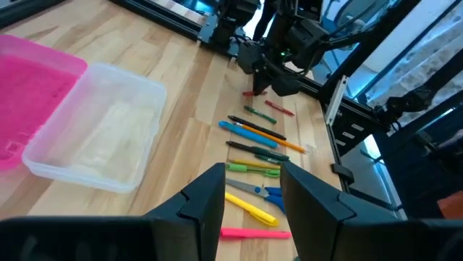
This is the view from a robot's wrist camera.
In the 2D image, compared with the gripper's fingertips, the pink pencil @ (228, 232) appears lower.
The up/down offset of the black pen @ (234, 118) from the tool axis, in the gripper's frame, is 89 millimetres down.
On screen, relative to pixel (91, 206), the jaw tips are higher.
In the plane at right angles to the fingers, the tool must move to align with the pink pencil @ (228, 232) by 17 millimetres left and 193 millimetres down.
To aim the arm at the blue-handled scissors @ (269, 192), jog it 54 millimetres right and 187 millimetres down.
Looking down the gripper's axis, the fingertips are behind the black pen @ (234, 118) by 393 millimetres.
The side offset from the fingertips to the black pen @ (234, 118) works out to 10 millimetres left.
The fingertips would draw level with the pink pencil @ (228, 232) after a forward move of 170 millimetres.
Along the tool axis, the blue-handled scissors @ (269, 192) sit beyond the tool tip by 260 millimetres.
